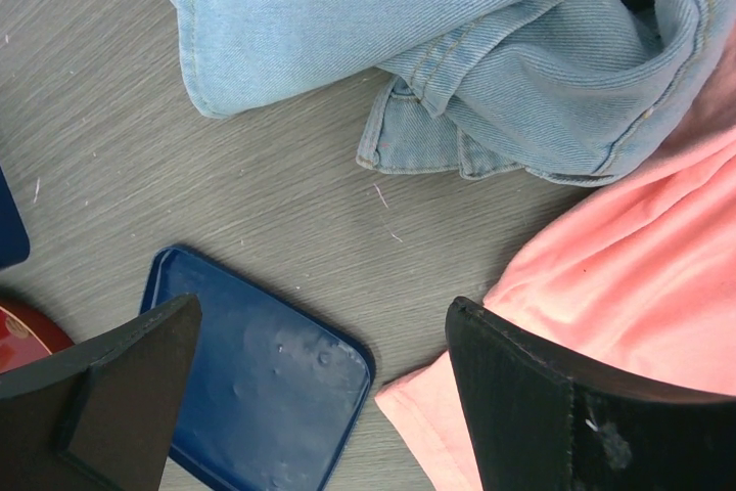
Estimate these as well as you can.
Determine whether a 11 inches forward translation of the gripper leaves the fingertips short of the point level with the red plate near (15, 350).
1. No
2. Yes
1. No
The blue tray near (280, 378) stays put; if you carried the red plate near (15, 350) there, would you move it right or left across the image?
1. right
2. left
1. right
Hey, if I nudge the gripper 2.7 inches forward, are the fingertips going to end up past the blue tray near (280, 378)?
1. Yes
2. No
1. Yes
